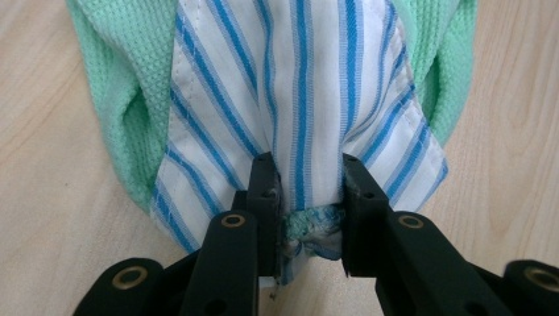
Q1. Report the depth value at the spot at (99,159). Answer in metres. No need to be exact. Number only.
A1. 0.11

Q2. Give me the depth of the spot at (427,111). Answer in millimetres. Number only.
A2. 106

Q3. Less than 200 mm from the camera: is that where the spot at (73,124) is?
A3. yes

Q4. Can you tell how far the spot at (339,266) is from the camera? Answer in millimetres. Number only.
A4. 114

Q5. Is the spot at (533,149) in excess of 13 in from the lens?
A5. no

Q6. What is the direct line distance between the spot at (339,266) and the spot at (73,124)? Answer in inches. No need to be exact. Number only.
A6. 5

